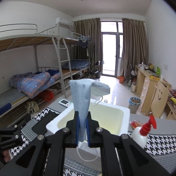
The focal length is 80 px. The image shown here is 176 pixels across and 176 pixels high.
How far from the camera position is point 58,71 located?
1854mm

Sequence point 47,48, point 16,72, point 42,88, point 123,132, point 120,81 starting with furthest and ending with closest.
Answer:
point 120,81, point 47,48, point 16,72, point 42,88, point 123,132

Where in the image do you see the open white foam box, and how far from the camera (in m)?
(125, 112), 0.213 m

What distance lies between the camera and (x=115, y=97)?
2021 millimetres

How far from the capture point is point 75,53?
12.046 feet

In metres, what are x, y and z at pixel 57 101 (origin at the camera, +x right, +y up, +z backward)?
(-0.206, -0.089, -0.540)

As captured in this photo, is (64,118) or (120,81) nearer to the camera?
(64,118)

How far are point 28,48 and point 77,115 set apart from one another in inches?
100.92

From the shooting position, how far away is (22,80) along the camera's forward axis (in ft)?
3.54

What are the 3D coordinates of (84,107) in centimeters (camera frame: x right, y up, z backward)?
(-0.4, -2.5, -10.1)

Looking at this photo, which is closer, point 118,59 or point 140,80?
point 140,80

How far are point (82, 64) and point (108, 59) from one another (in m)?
1.18

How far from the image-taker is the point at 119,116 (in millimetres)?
224

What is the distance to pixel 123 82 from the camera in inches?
116.68

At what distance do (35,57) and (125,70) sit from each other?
3.17 metres

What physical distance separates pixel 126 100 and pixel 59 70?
170.8 centimetres

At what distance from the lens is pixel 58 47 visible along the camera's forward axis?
1567 millimetres

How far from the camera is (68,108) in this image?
0.23 m
